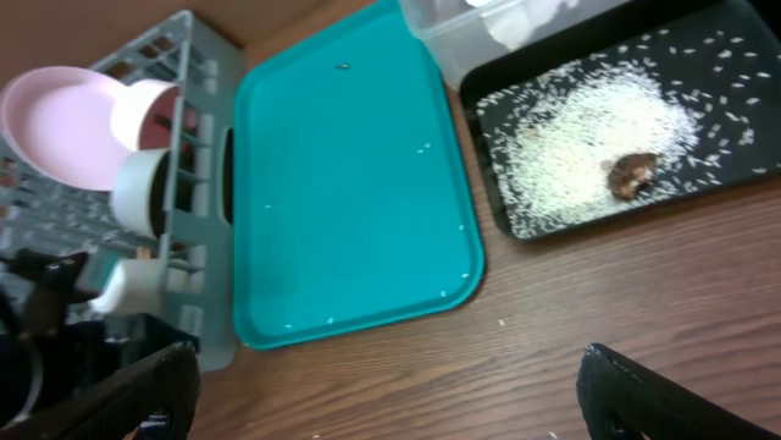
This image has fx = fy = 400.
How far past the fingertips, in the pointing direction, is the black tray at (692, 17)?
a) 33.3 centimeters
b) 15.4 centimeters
a)
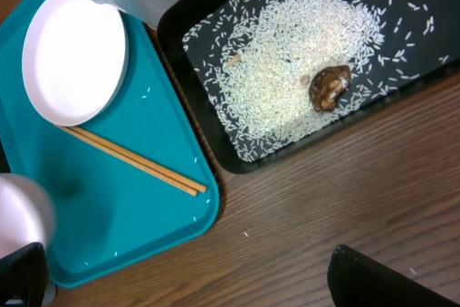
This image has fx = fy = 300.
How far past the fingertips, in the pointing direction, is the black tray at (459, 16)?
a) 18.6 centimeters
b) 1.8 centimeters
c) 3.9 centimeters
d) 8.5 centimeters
a)
